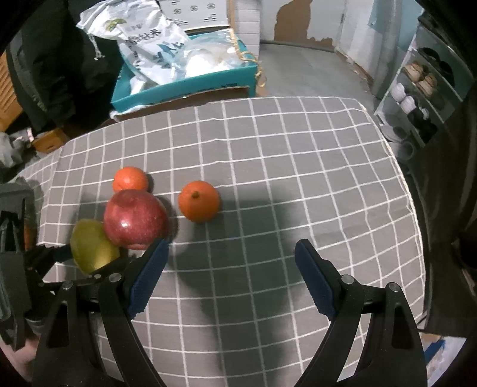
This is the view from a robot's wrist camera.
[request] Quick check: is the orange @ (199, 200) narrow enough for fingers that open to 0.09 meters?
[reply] yes
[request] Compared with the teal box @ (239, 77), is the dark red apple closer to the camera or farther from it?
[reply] closer
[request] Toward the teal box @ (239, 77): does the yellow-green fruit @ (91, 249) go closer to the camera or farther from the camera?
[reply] farther
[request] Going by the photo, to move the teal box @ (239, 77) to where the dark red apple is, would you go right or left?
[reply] left
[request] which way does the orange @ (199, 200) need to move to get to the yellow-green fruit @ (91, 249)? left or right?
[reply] left
